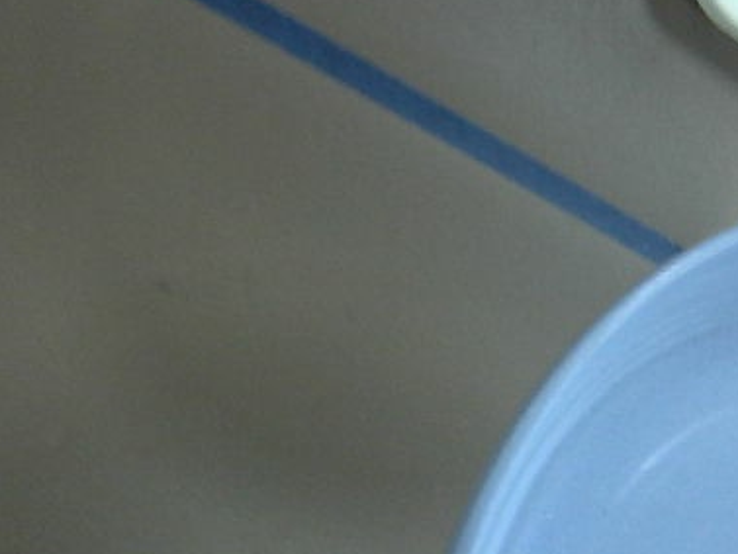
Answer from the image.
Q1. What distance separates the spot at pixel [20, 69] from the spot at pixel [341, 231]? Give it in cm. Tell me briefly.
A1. 9.8 centimeters

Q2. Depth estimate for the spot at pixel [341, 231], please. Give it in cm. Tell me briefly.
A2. Depth: 27.1 centimeters.

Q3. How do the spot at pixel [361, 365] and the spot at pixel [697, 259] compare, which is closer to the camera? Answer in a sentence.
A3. The spot at pixel [697, 259] is in front.

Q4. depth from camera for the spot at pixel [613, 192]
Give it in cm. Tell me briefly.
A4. Close to 30.2 centimeters.

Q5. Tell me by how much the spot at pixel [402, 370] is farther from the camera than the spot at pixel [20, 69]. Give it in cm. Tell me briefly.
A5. 4.6 centimeters more distance.

